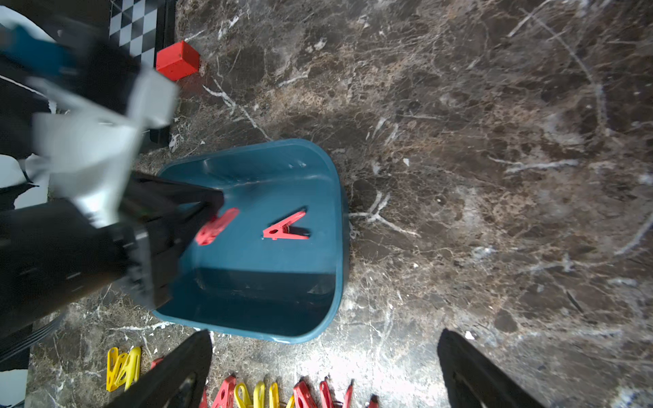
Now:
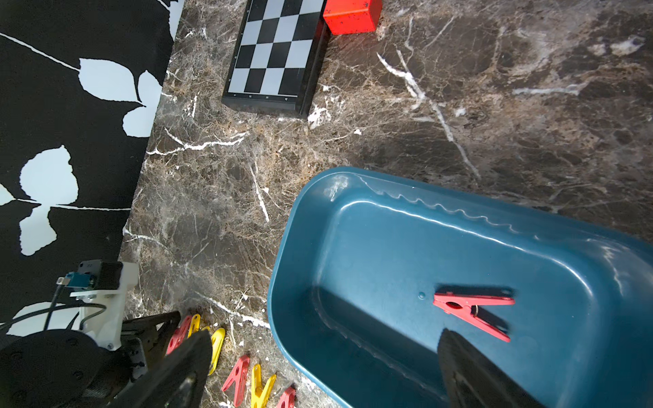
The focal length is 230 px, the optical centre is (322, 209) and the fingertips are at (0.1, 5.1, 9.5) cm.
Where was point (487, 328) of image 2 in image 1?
[297, 237]
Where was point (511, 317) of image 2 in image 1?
[308, 224]
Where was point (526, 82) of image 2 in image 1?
[283, 77]
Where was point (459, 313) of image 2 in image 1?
[278, 234]
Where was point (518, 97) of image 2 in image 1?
[282, 87]
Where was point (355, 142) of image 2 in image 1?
[202, 150]
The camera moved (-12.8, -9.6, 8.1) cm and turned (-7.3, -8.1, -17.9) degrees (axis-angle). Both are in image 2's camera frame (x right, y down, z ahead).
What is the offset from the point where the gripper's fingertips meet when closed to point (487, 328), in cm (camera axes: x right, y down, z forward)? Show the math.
Same point in image 1: (297, 237)
Lens distortion: small
Corrected for the turn = (297, 237) rotated by (7.3, 8.1, 17.9) degrees = (326, 204)
Shift in x = 326 - 487 = -161 px
Pixels from centre = 326 - 322 = 4 px
Depth = (focal length * move right - pixels from centre * move ahead) / shift = (230 * (-12.8) - 4 * 8.1) / (-161) = (-2944 - 32.4) / (-161) = -2976.4 / (-161) = 18.5 cm
Right of the camera ~ 13.4 cm
Down from the camera ~ 8.9 cm
From the fingertips = (right, down, depth) - fingertips = (13.4, 8.9, 18.5) - (0.1, 5.1, 9.5) = (13.3, 3.8, 9.0) cm
Between the fingers? no
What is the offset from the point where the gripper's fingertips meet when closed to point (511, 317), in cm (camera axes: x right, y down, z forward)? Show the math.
Same point in image 1: (308, 224)
Lens distortion: small
Corrected for the turn = (308, 224) rotated by (7.3, 8.1, 17.9) degrees = (341, 195)
Shift in x = 341 - 511 = -170 px
Pixels from centre = 341 - 322 = 19 px
Depth = (focal length * move right - pixels from centre * move ahead) / shift = (230 * (-12.8) - 19 * 8.1) / (-170) = (-2944 - 153.9) / (-170) = -3097.9 / (-170) = 18.2 cm
Right of the camera ~ 15.0 cm
Down from the camera ~ 8.0 cm
From the fingertips = (right, down, depth) - fingertips = (15.0, 8.0, 18.2) - (0.1, 5.1, 9.5) = (14.9, 2.9, 8.7) cm
Between the fingers? no
